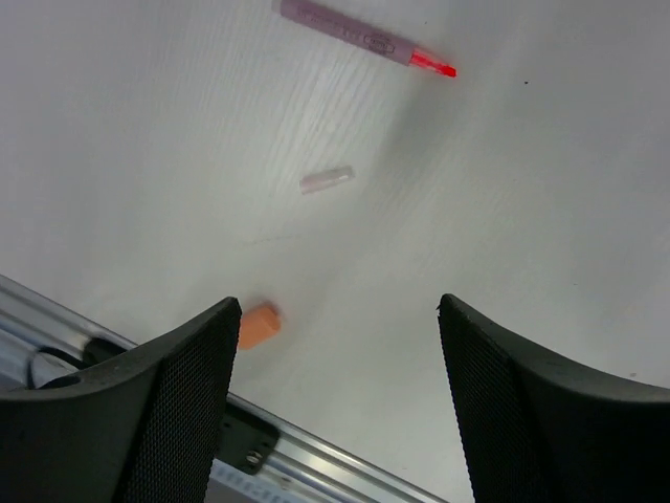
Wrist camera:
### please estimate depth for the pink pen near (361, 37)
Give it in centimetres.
Around 22 cm

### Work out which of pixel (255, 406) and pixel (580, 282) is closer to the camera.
Pixel (580, 282)

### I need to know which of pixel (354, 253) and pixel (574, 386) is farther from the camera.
Pixel (354, 253)

